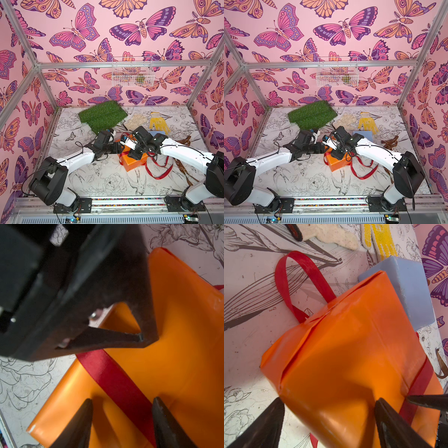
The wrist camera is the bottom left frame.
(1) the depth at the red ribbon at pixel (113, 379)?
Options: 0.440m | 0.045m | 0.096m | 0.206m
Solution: 0.096m
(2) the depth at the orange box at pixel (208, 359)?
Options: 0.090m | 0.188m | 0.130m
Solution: 0.090m
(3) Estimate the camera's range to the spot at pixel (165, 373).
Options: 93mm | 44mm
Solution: 93mm
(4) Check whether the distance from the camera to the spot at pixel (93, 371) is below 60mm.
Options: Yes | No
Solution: No
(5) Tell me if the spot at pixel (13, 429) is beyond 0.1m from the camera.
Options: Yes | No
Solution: Yes
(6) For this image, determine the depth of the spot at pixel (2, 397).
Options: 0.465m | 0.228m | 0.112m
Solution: 0.228m
